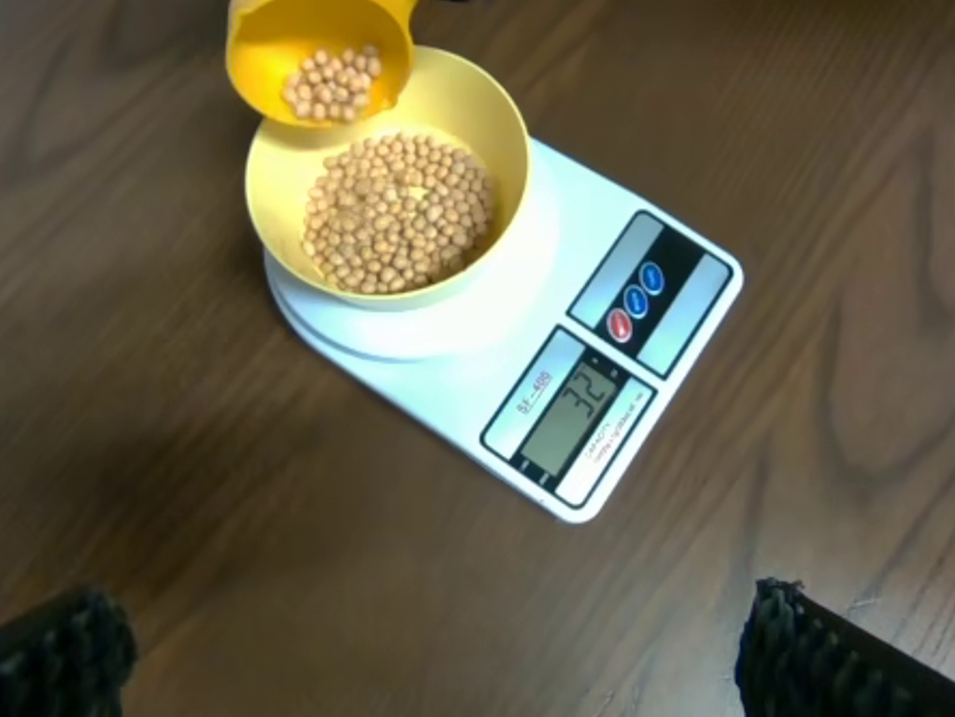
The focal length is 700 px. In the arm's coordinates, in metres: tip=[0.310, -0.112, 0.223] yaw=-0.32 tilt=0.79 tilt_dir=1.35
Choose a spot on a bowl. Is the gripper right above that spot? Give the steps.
Bowl: at (500, 128)
Spot straight below the gripper: (486, 626)
Offset right in the picture ≈ 0.012 m
Offset up in the picture ≈ 0.205 m
Picture right, in the arm's axes = (cos(yaw), sin(yaw)) = (cos(-0.32), sin(-0.32)) = (0.949, -0.315)
Picture up, in the arm's axes = (-sin(yaw), cos(yaw)) = (0.315, 0.949)
Move = offset right × picture right + offset up × picture up = 0.012 × (0.949, -0.315) + 0.205 × (0.315, 0.949) = (0.076, 0.191) m
New position = tip + move = (0.310, -0.112) + (0.076, 0.191) = (0.386, 0.079) m
Distance to move = √(0.076² + 0.191²) = 0.206 m
Lined up (within 0.02 m)? 0.206 ≥ 0.02, so no
